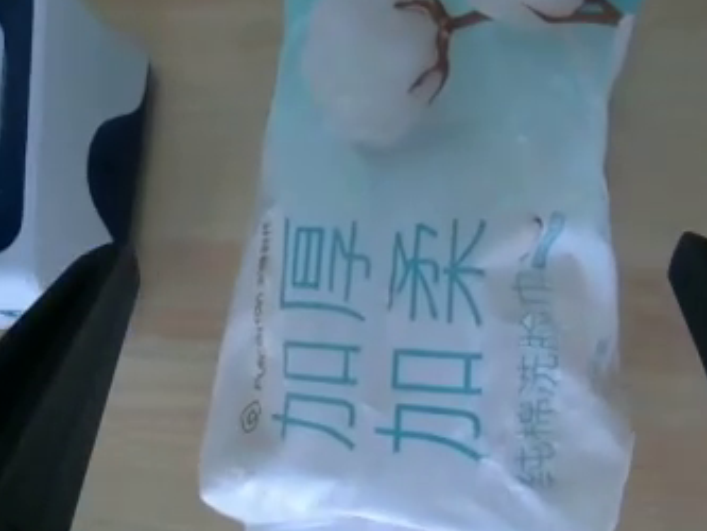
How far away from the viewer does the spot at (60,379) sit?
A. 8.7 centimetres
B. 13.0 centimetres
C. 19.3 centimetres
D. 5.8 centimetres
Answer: A
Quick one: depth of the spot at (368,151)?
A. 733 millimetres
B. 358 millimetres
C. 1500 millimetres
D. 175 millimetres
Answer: D
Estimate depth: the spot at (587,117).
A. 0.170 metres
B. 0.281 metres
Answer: A
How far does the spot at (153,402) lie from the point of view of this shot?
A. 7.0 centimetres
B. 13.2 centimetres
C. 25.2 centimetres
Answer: C
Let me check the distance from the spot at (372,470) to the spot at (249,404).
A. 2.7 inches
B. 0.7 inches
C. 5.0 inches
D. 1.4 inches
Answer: D
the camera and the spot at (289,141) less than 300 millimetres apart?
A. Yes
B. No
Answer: A
